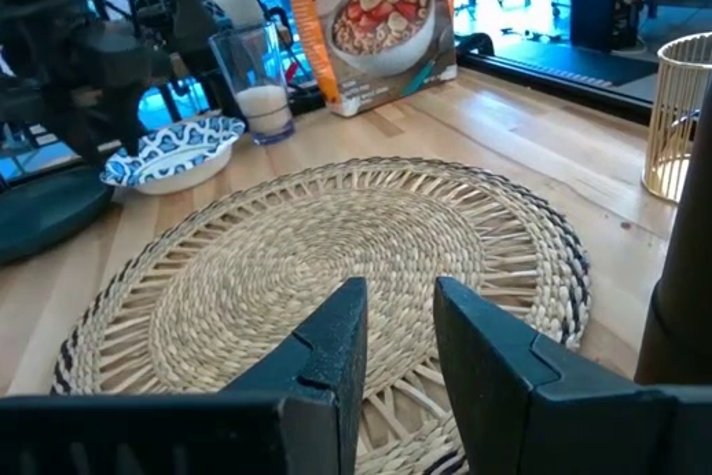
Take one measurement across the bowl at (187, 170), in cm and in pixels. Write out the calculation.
Real size: about 16.8 cm
Edges: (103, 182), (238, 136)
Apparent size = sqrt((238 - 103)^2 + (182 - 136)^2) = 143 px
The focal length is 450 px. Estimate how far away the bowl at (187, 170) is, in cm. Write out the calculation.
Depth = focal length * real size / apparent size = 450 * 16.8 / 143 = 52.9 cm
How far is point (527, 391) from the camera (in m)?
0.060
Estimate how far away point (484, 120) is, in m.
0.519
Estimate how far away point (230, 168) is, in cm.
57.3
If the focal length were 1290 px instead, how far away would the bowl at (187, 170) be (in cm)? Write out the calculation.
Depth = focal length * real size / apparent size = 1290 * 16.8 / 143 = 151.6 cm
